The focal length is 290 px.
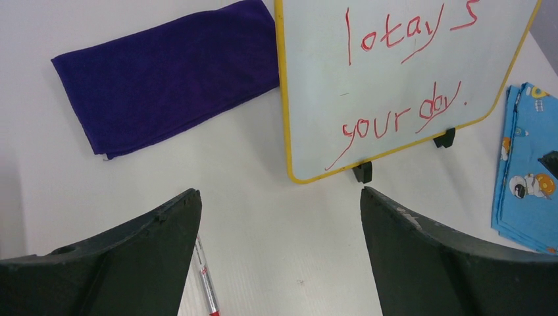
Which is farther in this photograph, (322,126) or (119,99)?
(119,99)

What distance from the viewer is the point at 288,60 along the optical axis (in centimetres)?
25.8

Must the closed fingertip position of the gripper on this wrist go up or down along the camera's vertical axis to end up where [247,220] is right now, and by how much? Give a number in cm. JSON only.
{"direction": "down", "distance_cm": 5.7}

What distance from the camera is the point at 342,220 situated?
371 mm

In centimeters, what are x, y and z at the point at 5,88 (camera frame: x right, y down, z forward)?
(-33.3, -8.4, 33.8)

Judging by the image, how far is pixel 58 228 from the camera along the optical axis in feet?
1.000

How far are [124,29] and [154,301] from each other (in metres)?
0.415

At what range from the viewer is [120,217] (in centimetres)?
32.0

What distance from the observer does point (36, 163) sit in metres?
0.320

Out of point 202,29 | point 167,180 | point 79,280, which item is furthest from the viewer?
point 202,29

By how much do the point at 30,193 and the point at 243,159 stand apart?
0.778 feet

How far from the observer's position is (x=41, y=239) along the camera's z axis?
29.9cm

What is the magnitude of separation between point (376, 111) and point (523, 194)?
11.89 inches

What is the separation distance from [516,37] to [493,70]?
41mm

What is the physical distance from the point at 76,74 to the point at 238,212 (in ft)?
0.850

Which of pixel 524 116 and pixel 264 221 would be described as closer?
pixel 264 221

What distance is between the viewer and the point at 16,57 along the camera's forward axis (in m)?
0.352

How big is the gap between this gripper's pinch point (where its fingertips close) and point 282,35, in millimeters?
155

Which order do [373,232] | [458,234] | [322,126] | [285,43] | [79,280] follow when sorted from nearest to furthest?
[79,280]
[458,234]
[373,232]
[285,43]
[322,126]

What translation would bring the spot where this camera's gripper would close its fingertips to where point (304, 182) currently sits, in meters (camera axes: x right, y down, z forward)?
(0.028, 0.010, 0.200)

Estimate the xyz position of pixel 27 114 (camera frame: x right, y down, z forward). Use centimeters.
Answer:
(-30.4, -5.2, 33.4)

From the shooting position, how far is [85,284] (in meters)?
0.064

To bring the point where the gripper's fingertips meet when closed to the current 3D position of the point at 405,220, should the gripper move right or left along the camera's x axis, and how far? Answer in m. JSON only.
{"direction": "right", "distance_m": 0.044}

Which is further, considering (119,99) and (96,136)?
(119,99)

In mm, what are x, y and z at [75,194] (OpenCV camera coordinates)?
(-236, 40, 318)

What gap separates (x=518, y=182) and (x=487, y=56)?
0.732ft

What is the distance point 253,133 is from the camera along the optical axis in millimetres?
384
